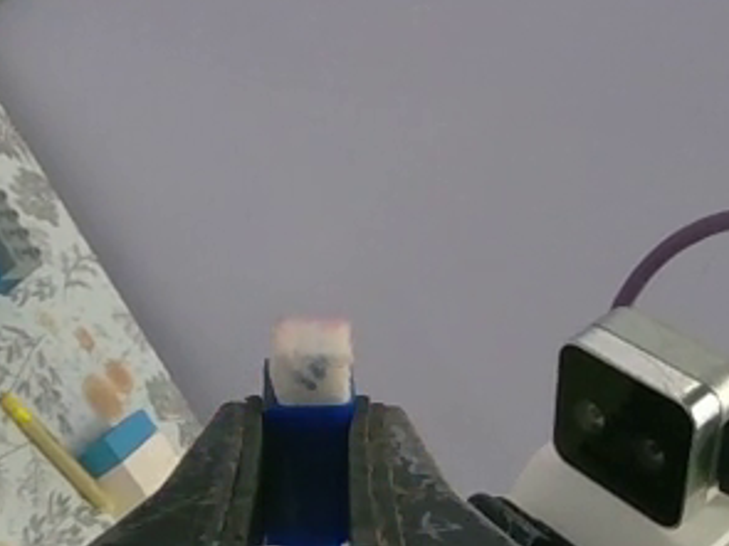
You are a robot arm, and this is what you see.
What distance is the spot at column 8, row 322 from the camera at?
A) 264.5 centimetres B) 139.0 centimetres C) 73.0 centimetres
C) 73.0 centimetres
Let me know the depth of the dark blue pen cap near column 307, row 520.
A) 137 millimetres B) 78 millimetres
A) 137 millimetres
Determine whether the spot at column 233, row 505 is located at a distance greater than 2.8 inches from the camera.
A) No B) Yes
B) Yes
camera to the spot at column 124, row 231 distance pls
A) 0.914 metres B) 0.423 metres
A) 0.914 metres
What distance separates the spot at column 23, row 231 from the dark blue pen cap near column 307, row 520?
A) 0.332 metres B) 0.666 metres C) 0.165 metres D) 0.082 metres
B) 0.666 metres
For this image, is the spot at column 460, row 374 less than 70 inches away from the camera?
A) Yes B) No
A) Yes
